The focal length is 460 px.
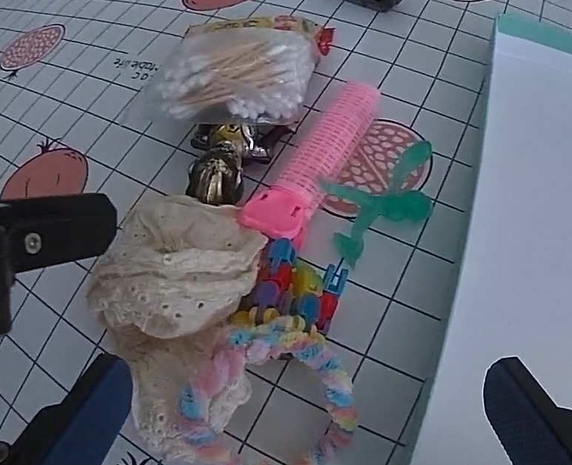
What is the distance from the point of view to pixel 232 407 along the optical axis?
0.158 metres

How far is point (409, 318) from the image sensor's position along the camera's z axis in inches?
7.85

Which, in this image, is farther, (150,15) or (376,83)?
(150,15)

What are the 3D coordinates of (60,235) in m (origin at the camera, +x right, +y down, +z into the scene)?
(-0.059, 0.001, 0.108)

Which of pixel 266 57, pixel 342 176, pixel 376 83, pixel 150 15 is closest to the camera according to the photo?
pixel 266 57

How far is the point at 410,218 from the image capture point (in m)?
0.212

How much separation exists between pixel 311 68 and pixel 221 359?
0.158 metres

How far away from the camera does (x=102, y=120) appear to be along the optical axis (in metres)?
0.282

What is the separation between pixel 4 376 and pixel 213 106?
18.4cm

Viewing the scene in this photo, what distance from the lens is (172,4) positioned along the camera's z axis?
0.339 meters

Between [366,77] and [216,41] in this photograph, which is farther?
[366,77]

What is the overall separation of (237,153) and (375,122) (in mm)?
86

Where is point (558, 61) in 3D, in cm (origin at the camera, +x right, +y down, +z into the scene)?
(18.4, -11.6, 25.2)

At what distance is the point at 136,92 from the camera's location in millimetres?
290

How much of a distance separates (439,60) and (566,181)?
116mm

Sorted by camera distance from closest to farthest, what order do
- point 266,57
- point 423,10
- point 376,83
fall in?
point 266,57
point 376,83
point 423,10

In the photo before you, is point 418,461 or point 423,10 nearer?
point 418,461

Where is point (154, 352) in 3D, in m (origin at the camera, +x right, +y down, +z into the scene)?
(-0.050, 0.045, 0.162)

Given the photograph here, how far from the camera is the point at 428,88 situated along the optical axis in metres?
0.262

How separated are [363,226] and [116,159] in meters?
0.156

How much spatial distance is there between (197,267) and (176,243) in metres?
0.028

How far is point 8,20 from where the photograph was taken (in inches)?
15.14

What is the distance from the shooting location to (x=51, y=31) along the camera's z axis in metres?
0.353
